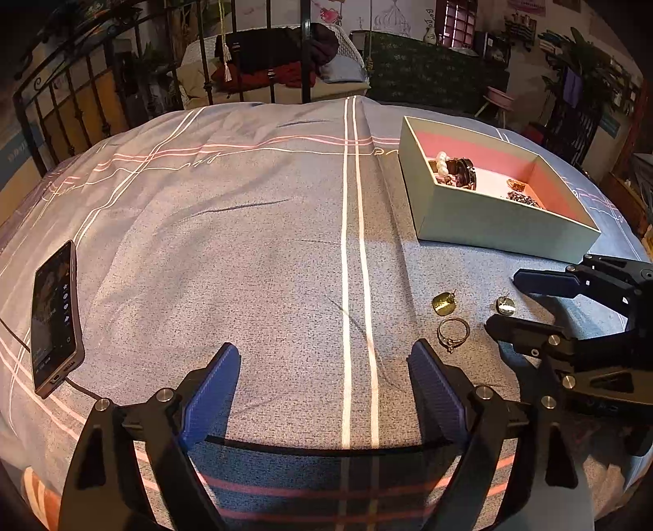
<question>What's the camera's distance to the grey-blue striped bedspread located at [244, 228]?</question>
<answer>The depth is 7.3 inches.</answer>
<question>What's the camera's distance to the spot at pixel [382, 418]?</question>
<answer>The depth is 4.0 inches.</answer>
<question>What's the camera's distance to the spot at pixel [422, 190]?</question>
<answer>The depth is 6.5 inches.</answer>
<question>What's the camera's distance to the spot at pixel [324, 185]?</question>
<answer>The depth is 8.8 inches.</answer>
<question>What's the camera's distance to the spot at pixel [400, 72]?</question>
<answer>The depth is 67.8 inches.</answer>
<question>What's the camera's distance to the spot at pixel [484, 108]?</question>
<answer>The depth is 77.0 inches.</answer>
